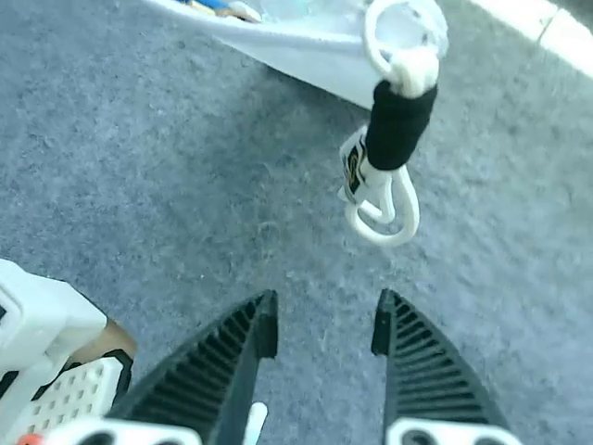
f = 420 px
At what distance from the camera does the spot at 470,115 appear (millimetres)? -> Around 306 millimeters.
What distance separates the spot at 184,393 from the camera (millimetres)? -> The camera is 85 millimeters from the spot at 184,393.
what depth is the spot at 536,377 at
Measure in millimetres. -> The camera is 250 millimeters from the spot at 536,377.
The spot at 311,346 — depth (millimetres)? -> Close to 265 millimeters.
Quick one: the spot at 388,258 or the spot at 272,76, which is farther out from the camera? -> Looks like the spot at 272,76.
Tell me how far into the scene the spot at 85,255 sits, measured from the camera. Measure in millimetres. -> The camera is 292 millimeters from the spot at 85,255.
